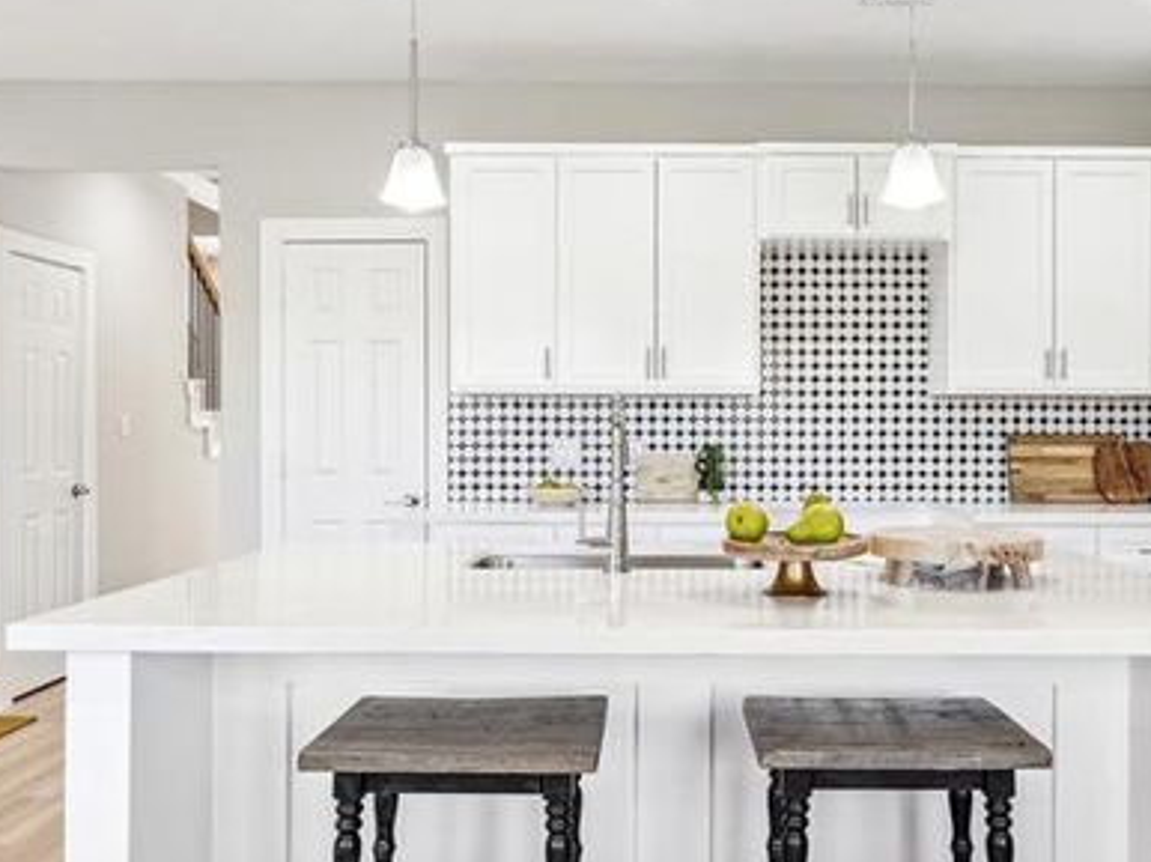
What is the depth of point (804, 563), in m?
2.234
